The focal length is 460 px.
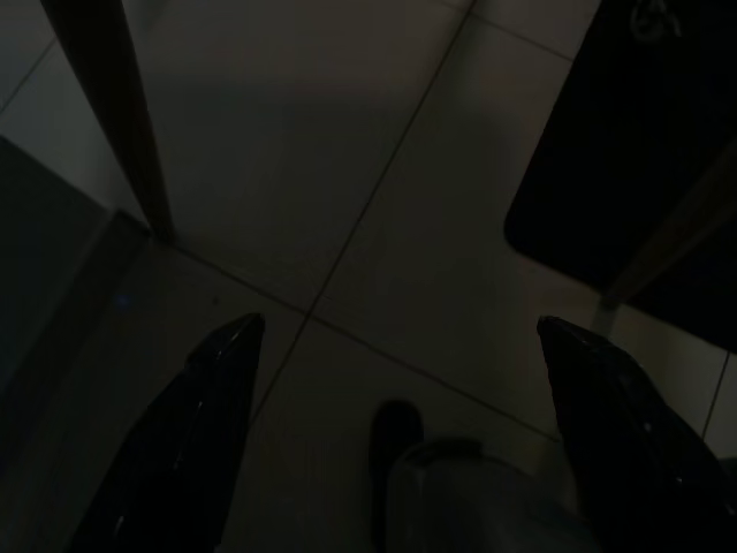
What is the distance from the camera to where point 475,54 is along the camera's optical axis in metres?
0.779

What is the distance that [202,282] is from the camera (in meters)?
0.663

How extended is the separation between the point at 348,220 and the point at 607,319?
1.370 feet

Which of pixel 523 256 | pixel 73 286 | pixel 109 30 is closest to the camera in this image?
pixel 109 30

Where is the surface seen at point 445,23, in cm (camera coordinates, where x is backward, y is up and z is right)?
(-78.9, 44.1, 12.3)

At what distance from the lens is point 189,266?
0.665 m

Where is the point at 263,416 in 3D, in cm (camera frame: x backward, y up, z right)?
(-63.4, -19.0, -15.3)

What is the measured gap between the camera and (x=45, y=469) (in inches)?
23.63

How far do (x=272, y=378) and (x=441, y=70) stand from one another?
22.26 inches

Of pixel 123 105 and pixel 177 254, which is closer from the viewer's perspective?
pixel 123 105

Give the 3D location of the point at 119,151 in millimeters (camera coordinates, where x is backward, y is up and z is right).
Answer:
(-452, 127, -254)

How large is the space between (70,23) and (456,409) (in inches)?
23.38

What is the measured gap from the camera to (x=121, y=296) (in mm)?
650

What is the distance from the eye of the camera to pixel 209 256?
2.195 ft

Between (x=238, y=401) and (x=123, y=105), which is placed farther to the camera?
(x=123, y=105)

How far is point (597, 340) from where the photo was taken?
0.303 ft

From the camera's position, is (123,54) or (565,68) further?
(565,68)

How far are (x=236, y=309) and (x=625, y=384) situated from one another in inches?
24.76

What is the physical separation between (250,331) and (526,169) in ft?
2.326

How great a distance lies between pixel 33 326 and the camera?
0.551 meters

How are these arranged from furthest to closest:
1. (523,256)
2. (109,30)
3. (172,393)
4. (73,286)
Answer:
(523,256)
(73,286)
(109,30)
(172,393)

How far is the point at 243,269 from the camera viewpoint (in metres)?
0.670

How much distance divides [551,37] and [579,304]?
473mm
